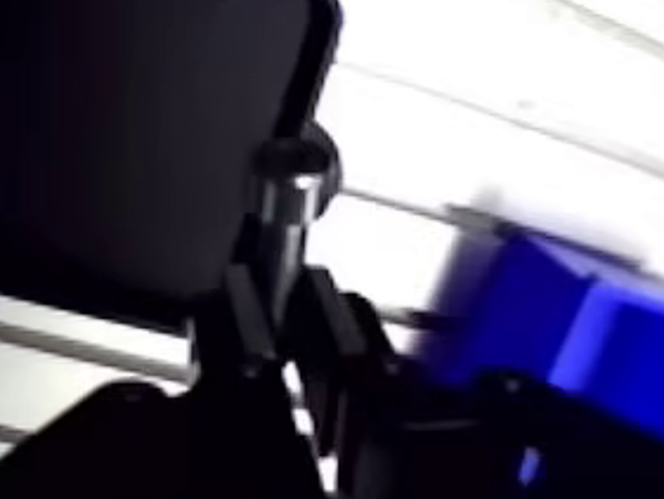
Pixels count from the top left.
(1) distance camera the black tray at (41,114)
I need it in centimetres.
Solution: Approx. 32.9 cm.
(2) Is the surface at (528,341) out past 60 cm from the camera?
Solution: No.
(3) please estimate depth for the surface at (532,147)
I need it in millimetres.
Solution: Approx. 394 mm.
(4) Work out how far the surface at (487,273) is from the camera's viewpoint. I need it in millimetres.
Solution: Approx. 410 mm.
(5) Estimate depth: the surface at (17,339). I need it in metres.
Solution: Approx. 0.367 m.
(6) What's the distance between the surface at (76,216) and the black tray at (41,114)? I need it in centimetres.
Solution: Approx. 4.3 cm.
